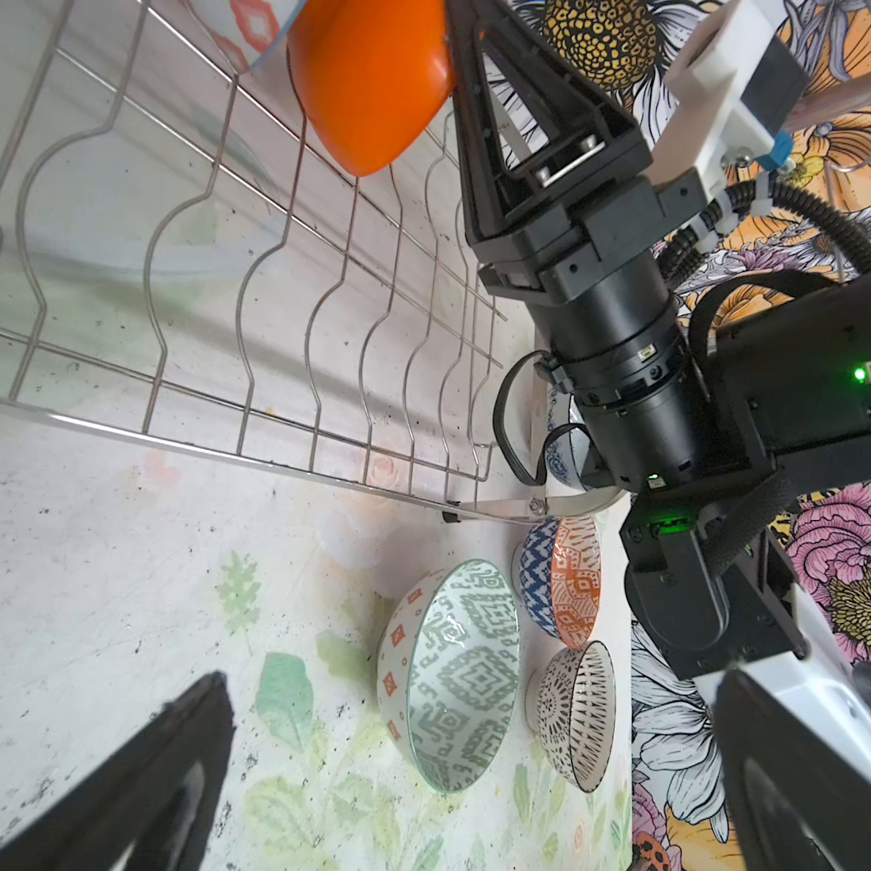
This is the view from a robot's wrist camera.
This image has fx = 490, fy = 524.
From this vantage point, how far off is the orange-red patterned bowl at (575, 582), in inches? 19.4
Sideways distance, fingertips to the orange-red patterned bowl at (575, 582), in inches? right by 4.1
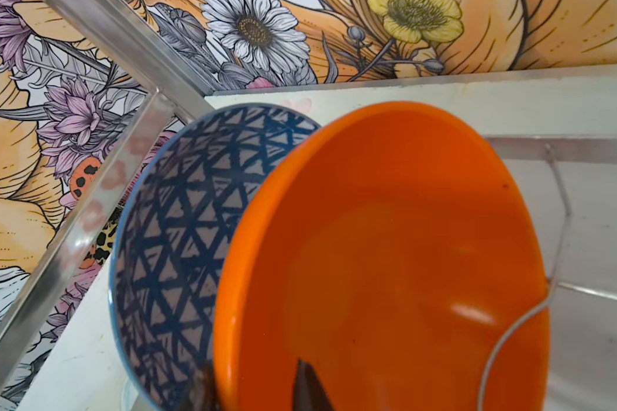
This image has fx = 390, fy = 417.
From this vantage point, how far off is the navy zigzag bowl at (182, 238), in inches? 5.3
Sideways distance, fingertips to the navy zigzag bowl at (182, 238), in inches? left by 0.9
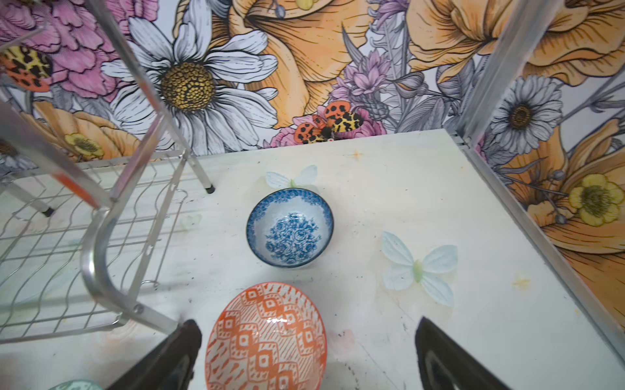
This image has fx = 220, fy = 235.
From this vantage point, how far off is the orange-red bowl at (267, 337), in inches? 10.1
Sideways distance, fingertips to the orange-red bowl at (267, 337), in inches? left by 1.7
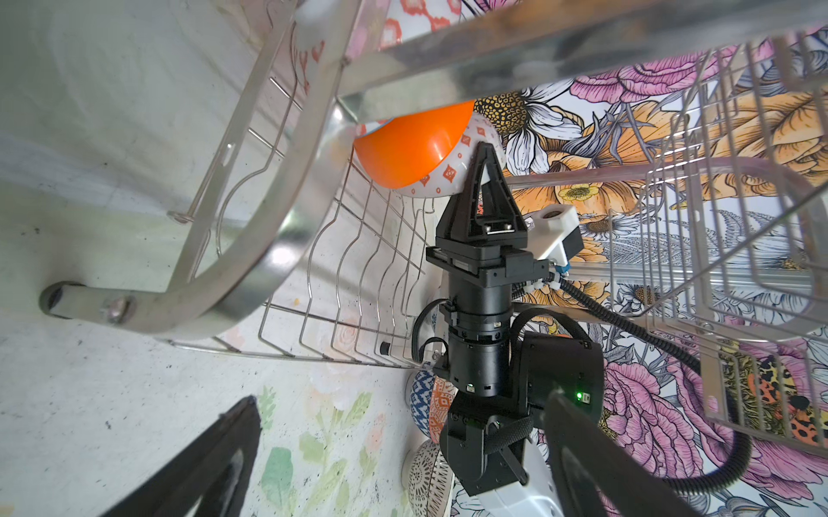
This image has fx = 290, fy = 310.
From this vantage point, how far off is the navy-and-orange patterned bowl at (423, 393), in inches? 16.5
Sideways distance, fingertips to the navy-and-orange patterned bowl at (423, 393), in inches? right by 1.2
